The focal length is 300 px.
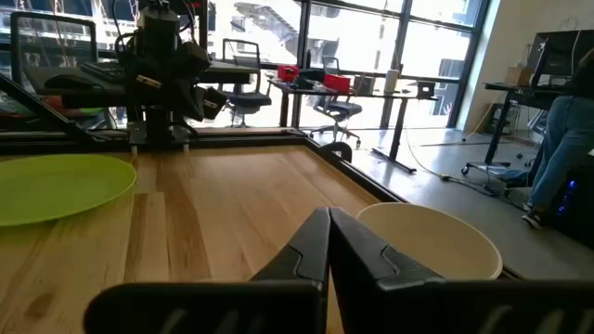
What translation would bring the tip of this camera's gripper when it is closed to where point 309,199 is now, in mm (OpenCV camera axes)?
(4, 40, 441)

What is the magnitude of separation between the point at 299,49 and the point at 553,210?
313.1 cm

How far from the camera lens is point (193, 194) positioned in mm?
526

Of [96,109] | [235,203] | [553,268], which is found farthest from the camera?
[553,268]

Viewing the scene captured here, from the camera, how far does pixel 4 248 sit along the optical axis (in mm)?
353

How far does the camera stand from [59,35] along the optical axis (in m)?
2.509

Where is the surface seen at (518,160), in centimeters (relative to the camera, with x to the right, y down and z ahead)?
(294.8, -10.5, 407.5)

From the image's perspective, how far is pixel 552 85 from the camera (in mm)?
2864

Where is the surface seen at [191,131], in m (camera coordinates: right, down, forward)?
(-0.276, -0.092, 0.760)

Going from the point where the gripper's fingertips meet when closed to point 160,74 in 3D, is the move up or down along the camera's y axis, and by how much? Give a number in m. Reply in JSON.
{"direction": "up", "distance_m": 0.189}

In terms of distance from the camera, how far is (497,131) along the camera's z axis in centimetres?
353.5

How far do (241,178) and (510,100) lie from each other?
3.656m

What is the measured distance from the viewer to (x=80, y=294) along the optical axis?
30.2 centimetres

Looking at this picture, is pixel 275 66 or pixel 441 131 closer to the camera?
pixel 275 66

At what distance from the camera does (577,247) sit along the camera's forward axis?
2.304 meters

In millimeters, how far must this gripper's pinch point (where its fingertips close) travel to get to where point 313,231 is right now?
27

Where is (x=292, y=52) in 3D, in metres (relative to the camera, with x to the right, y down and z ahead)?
(-0.109, -1.444, 3.778)

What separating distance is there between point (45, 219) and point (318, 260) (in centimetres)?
46.9

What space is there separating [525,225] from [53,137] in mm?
3161

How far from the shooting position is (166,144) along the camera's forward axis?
70.2cm

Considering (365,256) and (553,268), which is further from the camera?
(553,268)

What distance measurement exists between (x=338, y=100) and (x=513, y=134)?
3.066 meters

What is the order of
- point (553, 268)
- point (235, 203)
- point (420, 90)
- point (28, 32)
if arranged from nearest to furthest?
1. point (235, 203)
2. point (553, 268)
3. point (28, 32)
4. point (420, 90)

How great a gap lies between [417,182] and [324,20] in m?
2.379

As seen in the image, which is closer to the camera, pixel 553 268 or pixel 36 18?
pixel 553 268

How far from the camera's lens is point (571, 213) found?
8.107 feet

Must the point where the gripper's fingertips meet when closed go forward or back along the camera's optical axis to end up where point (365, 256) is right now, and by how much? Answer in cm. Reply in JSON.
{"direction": "back", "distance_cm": 4.0}
